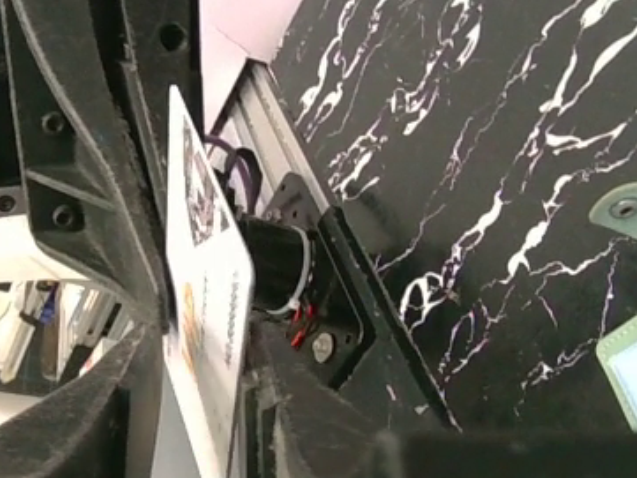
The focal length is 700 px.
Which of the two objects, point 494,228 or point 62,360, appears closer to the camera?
point 494,228

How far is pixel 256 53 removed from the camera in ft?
2.33

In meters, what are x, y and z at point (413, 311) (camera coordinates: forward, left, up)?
(0.393, -0.052, -0.040)

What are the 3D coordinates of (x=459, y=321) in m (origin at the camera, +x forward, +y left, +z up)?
(0.361, -0.070, -0.042)

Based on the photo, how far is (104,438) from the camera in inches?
3.14

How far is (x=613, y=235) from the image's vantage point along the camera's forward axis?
0.30m

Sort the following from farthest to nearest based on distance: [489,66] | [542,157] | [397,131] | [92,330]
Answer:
[92,330] → [397,131] → [489,66] → [542,157]

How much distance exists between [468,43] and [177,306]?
0.32 metres

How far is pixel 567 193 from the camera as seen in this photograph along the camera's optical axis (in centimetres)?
32.6

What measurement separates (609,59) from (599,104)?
0.86 inches

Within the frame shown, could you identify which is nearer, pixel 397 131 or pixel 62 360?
pixel 397 131

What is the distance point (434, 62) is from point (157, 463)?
460 mm

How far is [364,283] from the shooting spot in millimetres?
444

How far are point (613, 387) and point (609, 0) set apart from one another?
18.0cm

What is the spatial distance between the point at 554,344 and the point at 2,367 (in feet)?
4.22

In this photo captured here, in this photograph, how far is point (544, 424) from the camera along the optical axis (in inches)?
11.85

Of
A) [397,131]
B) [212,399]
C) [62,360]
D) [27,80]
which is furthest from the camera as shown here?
[62,360]

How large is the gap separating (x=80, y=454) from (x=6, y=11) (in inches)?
6.15

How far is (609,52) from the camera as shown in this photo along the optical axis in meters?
0.33

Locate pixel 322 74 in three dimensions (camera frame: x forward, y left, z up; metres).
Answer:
(0.579, -0.002, 0.135)

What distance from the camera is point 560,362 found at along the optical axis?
30.3cm

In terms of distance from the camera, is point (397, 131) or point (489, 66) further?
point (397, 131)

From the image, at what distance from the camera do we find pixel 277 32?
703 millimetres
